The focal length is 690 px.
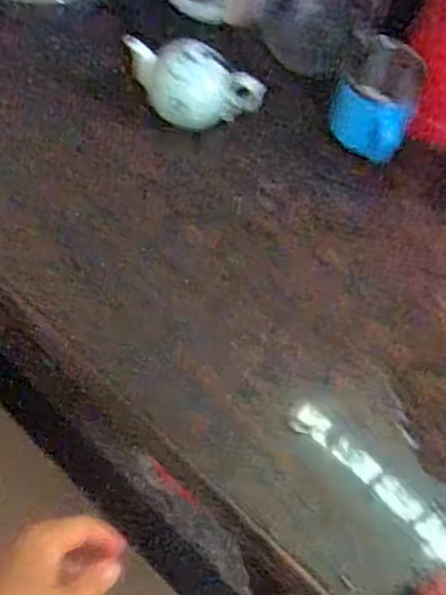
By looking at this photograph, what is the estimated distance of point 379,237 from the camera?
2.477 ft

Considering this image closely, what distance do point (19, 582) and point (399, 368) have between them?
0.431 meters

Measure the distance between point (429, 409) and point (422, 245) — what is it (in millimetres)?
183

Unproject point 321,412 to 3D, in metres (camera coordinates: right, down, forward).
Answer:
(0.095, 0.115, 0.680)

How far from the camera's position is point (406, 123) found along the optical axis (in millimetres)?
749

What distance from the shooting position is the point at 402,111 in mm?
745

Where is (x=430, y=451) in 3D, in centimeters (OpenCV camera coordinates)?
(19.3, 14.7, 65.7)

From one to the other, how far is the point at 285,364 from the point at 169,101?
299 millimetres

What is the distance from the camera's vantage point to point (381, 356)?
69.1cm

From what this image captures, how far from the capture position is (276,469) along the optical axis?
620 mm

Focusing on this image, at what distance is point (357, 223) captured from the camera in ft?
2.511

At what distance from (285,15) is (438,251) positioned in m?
0.310

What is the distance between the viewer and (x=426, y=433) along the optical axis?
0.663 metres

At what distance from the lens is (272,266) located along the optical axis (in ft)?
2.350

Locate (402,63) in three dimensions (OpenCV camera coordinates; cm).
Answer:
(17.2, -22.3, 74.1)

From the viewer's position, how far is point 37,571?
15.33 inches

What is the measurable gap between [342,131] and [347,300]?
0.178 meters
